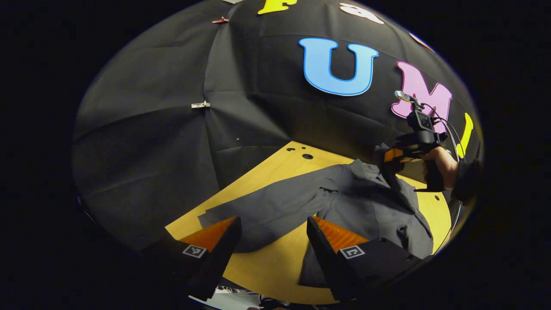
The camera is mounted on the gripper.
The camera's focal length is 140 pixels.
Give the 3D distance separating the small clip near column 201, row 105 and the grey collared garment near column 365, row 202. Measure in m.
0.826 m
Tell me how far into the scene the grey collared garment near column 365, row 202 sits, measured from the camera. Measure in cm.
35.4 cm
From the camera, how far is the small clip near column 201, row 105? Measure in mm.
562 mm
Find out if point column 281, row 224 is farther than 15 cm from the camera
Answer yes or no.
Yes
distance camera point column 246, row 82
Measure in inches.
24.7 in
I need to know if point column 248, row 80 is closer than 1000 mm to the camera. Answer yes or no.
Yes
